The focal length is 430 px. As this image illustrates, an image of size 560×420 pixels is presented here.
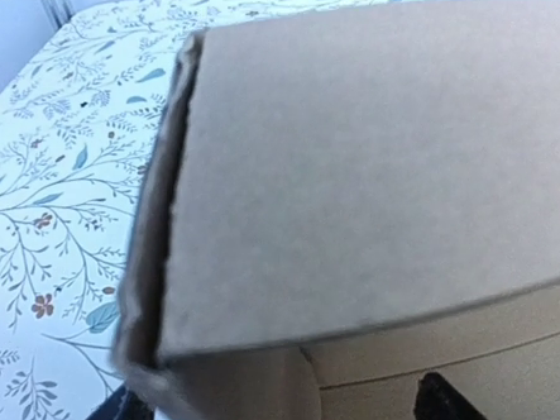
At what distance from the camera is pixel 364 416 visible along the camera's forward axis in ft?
0.616

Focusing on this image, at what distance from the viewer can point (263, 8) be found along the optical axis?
46.1 centimetres

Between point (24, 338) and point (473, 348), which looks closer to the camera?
point (473, 348)

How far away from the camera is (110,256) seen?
0.268 meters

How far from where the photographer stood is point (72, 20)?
21.25 inches

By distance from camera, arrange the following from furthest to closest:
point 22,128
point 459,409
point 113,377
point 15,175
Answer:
1. point 22,128
2. point 15,175
3. point 113,377
4. point 459,409

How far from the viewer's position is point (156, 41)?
1.462 ft

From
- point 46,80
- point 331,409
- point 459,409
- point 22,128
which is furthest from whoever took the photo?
point 46,80

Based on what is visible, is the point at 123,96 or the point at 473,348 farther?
the point at 123,96

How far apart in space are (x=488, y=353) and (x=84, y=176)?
30.8 cm

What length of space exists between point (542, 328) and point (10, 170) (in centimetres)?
42.4

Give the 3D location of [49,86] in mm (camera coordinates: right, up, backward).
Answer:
(-259, 134, -423)

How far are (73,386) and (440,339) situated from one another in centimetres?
20.2

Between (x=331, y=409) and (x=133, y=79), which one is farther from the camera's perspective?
(x=133, y=79)

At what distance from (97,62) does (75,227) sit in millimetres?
240

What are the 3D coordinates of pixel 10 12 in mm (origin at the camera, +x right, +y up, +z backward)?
(-382, 270, -480)

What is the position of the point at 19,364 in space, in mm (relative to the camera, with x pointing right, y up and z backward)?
(-160, -98, -223)

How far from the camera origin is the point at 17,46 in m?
0.503

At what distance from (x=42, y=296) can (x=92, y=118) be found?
18.4 centimetres

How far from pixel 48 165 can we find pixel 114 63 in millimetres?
153

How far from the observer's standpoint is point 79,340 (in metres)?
0.232

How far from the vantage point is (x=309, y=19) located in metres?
0.065

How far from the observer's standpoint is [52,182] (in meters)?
0.321
